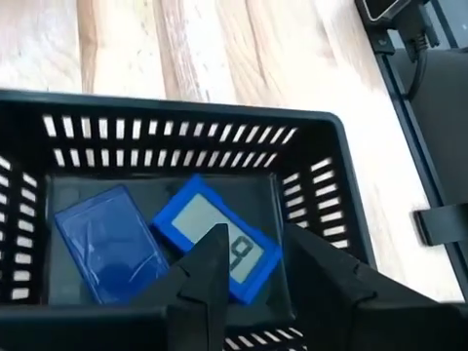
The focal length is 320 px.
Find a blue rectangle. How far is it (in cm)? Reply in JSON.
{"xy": [117, 254], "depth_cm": 14.0}
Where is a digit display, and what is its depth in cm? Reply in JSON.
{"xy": [199, 215], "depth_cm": 16.3}
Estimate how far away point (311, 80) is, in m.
0.23
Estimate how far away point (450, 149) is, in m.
0.46
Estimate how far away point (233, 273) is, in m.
0.16
